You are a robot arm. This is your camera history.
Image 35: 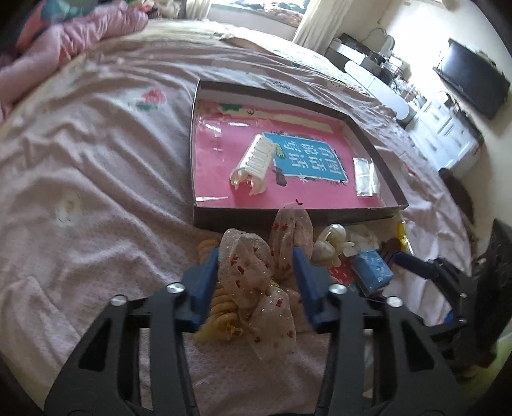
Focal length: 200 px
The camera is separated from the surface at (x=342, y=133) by 36.1 cm.
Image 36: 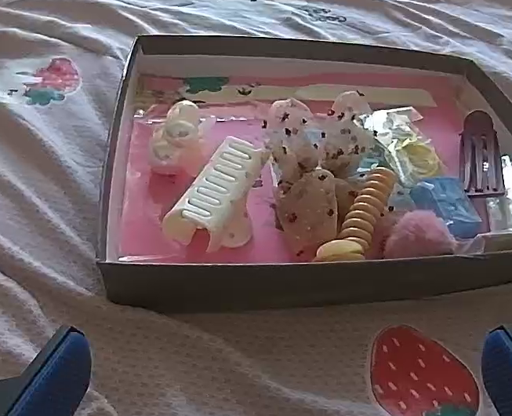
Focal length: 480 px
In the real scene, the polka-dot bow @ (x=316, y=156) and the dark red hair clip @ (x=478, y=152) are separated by 13.7 cm, point to point.
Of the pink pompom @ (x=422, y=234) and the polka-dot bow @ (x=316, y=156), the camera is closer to the pink pompom.
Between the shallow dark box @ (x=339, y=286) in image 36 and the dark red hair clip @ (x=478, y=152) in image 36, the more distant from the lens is the dark red hair clip.
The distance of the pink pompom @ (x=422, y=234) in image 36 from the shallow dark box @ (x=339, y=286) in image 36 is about 5.4 cm.
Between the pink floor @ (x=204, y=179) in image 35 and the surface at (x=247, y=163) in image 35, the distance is 5.0 cm.
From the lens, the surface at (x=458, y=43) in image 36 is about 51.2 cm away.
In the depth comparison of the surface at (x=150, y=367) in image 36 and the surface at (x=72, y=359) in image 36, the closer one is the surface at (x=72, y=359) in image 36.
